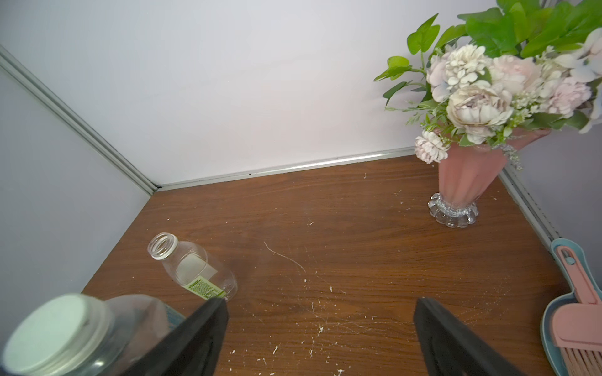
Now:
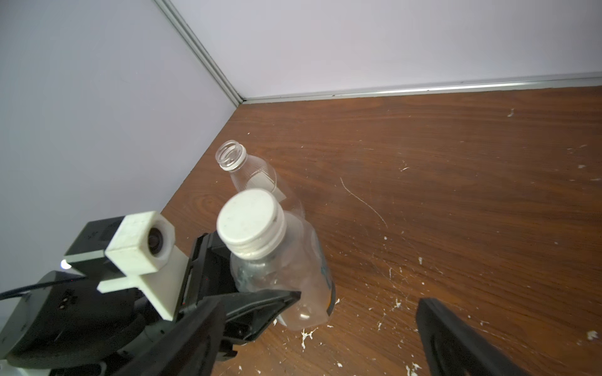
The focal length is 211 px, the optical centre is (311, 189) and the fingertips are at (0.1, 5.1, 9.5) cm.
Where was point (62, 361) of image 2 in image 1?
out of view
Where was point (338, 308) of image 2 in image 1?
[277, 353]
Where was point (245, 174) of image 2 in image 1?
[176, 259]
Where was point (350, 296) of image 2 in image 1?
[285, 339]
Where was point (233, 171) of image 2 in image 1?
[165, 259]
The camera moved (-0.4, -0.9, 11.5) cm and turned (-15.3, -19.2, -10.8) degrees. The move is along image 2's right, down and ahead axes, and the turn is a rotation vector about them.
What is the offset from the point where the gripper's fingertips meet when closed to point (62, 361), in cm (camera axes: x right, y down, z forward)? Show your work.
Match in image 1: out of view, so can't triangulate
Depth ≈ 16.2 cm
Right of the camera ≈ -19.2 cm
Down from the camera ≈ 12.3 cm
Offset = (right, down, depth) - fingertips = (-19.2, 12.3, 16.2) - (0.1, 5.1, 9.5) = (-19.3, 7.2, 6.7) cm
Is that point where the fingertips would close? no
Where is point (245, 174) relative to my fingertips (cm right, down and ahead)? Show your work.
Match in image 1: (176, 259)
Lens distortion: small, but non-square pixels can throw off triangulation
Depth ≈ 30.8 cm
Right of the camera ≈ -9.6 cm
Down from the camera ≈ -2.0 cm
Offset = (right, down, depth) - fingertips = (-9.6, -2.0, 30.8) - (0.1, 5.1, 9.5) = (-9.7, -7.1, 21.3) cm
Is that point where the fingertips would close? no
